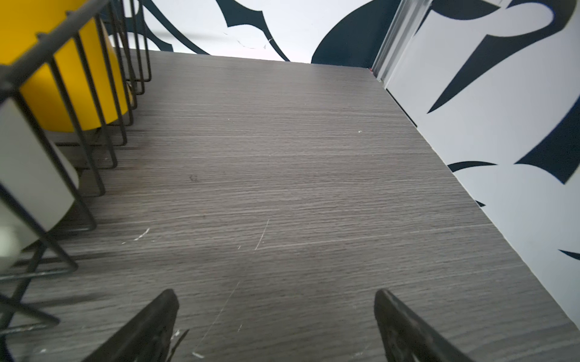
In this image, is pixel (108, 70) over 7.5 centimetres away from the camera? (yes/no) Yes
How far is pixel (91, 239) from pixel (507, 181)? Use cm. Roughly 45 centimetres.
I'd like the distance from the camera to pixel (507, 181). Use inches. Roughly 10 inches.
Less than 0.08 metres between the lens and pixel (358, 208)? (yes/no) No
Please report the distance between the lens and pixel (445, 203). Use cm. Somewhere near 23 centimetres.
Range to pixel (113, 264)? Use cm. Depth: 14 centimetres.
